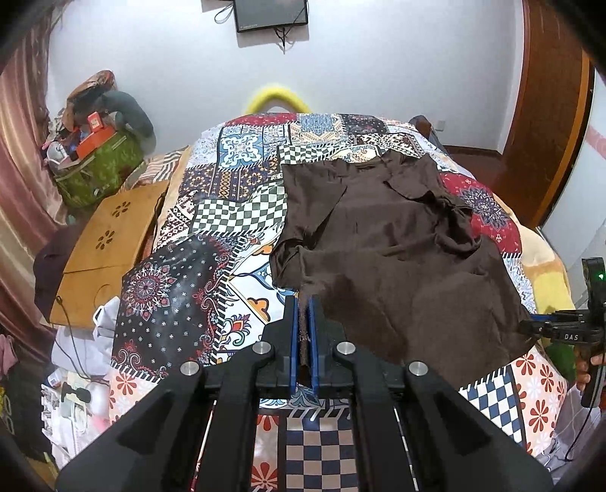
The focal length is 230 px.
> Distance, point (311, 245) to point (413, 146)? Give it in mm.
The vector from point (311, 245) to point (413, 146) has a length of 525 mm.
> what depth is point (255, 296) at
Give it in mm.
Point (255, 296) has a depth from the camera of 280 mm.
> camera to point (257, 289) distance pls
Give it in mm.
The camera sees point (257, 289) at a depth of 286 mm.
> From the camera, how far is point (311, 245)? Give it in mm.
From the look of it, point (311, 245) is 310 mm from the camera.
> Is the camera more than 100 mm away from point (419, 371)? Return a boolean.
false
